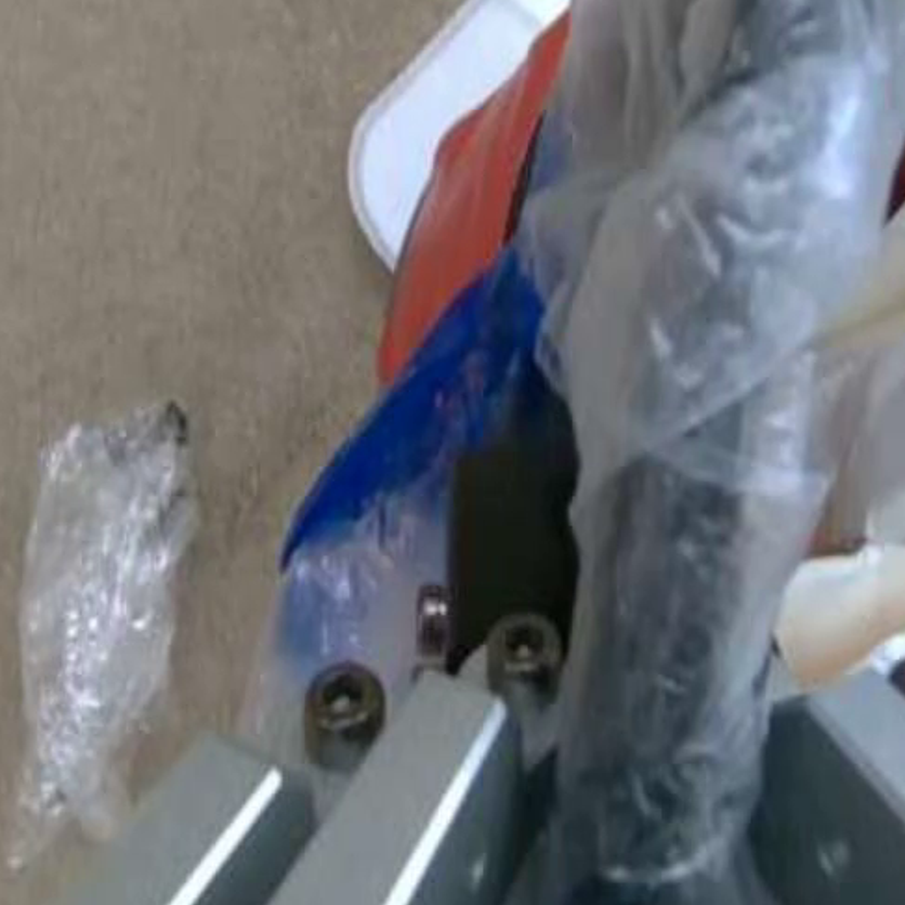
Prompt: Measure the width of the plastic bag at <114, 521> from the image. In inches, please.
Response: Roughly 2.3 in.

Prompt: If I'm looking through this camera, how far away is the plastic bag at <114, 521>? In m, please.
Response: 0.383 m, roughly.

